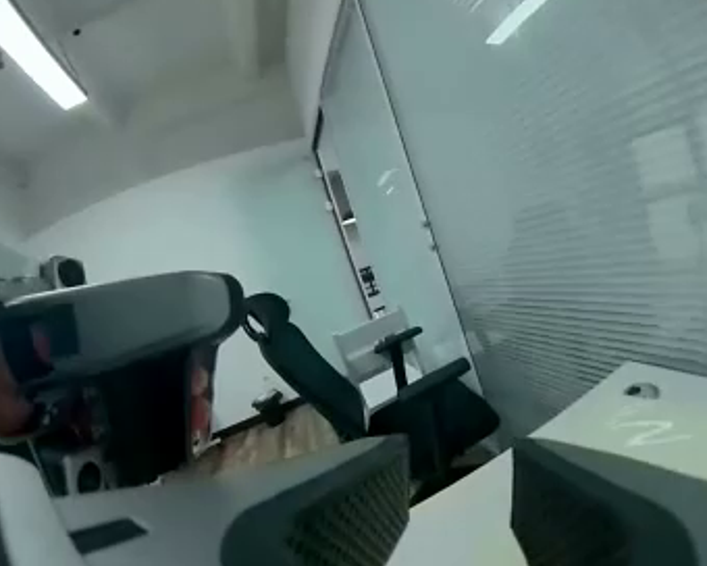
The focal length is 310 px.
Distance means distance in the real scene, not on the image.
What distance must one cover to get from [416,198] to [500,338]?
599 mm

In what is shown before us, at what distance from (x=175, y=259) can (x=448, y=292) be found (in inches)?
97.25

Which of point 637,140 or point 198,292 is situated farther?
point 637,140

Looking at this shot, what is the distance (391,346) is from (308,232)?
1790mm

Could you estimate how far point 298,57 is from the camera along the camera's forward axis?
7.673 feet

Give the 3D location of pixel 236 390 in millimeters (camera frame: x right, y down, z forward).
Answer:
(-1025, 889, 2725)

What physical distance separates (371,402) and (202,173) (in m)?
2.47

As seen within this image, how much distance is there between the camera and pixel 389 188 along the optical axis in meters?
1.38

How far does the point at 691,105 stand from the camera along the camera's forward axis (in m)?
0.22

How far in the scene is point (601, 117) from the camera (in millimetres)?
371

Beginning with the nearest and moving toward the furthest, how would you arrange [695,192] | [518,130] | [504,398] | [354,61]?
1. [695,192]
2. [518,130]
3. [504,398]
4. [354,61]

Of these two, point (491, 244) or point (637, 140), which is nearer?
point (637, 140)

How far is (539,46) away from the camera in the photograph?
1.426 feet

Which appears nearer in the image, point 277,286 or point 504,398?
point 504,398

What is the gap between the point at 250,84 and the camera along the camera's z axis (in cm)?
295.0

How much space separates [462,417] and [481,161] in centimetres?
84.6

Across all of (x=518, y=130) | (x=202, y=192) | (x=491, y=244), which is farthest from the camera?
(x=202, y=192)

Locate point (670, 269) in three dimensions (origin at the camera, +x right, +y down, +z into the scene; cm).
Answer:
(49.8, -2.0, 33.3)

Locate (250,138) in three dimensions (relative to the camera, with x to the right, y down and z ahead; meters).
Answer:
(-1.014, -1.312, 2.907)

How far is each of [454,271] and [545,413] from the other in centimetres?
57.6

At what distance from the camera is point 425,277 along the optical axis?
1323 millimetres

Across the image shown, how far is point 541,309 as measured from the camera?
68.8 centimetres

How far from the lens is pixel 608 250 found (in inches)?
17.67
